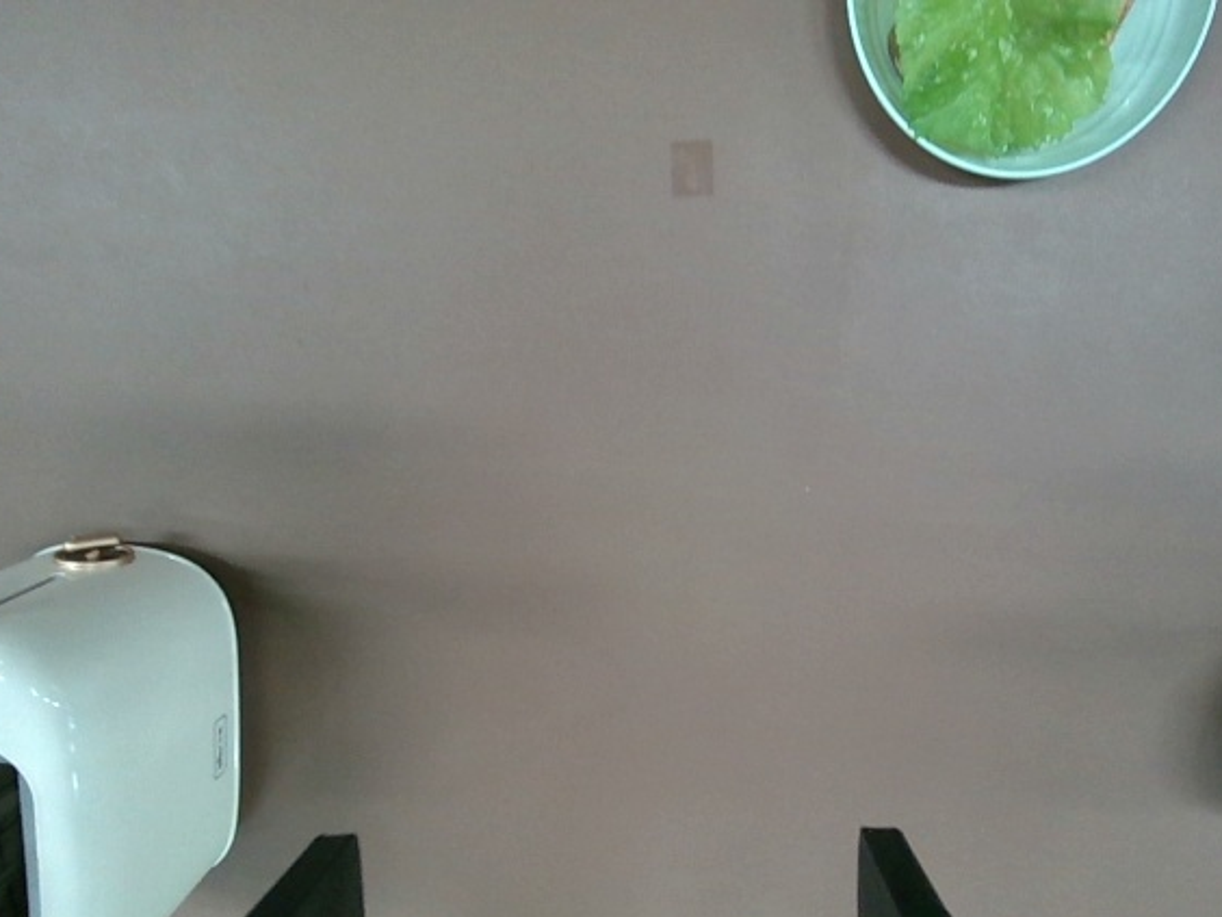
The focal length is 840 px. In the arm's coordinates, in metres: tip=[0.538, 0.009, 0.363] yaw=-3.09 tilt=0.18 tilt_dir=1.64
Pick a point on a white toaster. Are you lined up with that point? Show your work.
White toaster: pixel (98, 770)
Going straight down, the gripper lands at: (648, 474)
Error right in the picture ≈ -0.270 m
Error up in the picture ≈ -0.113 m
Picture right, in the arm's axes = (cos(yaw), sin(yaw)) = (cos(-3.09), sin(-3.09)) = (-0.999, -0.052)
Picture up, in the arm's axes = (-sin(yaw), cos(yaw)) = (0.052, -0.999)
Move = error right × picture right + error up × picture up = -0.270 × (-0.999, -0.052) + (-0.113) × (0.052, -0.999) = (0.264, 0.127) m
Goal = tip + move = (0.538, 0.009) + (0.264, 0.127) = (0.802, 0.136) m
Distance to move = √(0.264² + 0.127²) = 0.293 m
Lined up (within 0.02 m)? 0.293 ≥ 0.02, so no
